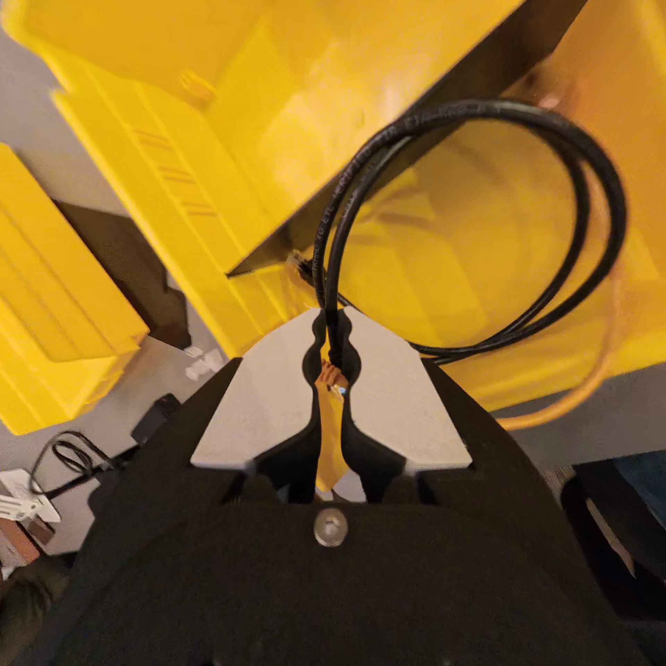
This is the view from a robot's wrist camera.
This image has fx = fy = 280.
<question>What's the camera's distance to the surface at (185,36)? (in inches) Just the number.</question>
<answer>6.6</answer>
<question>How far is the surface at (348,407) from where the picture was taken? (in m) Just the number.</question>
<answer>0.076</answer>
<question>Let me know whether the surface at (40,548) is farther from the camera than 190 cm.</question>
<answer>No.</answer>
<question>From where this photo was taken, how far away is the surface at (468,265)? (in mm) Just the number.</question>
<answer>184</answer>
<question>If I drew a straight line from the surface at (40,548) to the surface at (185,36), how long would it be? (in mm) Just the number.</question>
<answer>1447</answer>
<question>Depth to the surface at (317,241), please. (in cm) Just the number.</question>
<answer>12.3</answer>
